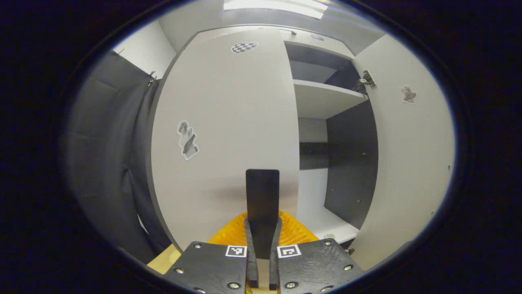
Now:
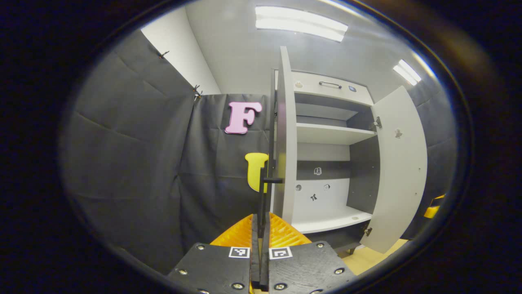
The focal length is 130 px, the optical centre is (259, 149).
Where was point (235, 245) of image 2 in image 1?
on the gripper
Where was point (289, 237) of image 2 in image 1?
on the gripper
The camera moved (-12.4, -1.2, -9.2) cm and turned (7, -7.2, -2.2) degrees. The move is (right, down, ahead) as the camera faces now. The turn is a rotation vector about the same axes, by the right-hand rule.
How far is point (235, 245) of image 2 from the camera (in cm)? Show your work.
Same point in image 1: it moves with the camera, so can't triangulate
Depth ≈ 6.5 cm
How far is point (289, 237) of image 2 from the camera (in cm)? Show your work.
Same point in image 1: it moves with the camera, so can't triangulate
Depth ≈ 7.7 cm
